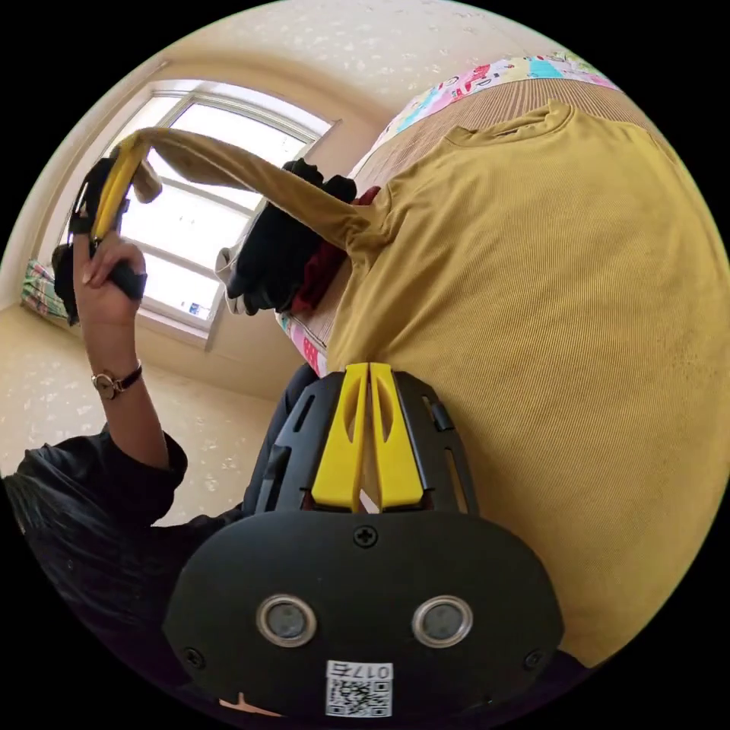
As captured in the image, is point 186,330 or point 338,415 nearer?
point 338,415

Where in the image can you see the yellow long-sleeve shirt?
(531, 306)

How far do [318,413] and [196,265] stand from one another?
176.1 centimetres

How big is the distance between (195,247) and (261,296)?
1343 mm

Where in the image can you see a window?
(198, 204)

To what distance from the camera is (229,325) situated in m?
1.319

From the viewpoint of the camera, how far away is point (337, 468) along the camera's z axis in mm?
68

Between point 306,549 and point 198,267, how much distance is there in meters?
1.795

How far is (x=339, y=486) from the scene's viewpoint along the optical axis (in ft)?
0.205

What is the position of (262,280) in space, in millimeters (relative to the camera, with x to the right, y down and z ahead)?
(-224, -208, 414)

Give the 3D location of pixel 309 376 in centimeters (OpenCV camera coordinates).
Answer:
(-11.5, 0.6, 43.6)

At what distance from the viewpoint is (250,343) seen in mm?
1429

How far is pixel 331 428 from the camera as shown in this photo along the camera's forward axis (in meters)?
0.082

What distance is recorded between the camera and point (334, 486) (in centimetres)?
6.3

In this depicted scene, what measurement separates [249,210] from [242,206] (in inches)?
2.31

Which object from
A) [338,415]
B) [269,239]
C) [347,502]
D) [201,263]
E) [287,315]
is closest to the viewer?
[347,502]

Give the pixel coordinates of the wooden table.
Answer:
[486, 103]

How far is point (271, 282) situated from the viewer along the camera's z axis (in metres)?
0.421

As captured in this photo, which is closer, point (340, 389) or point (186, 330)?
point (340, 389)

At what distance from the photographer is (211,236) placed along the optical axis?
42.87 inches
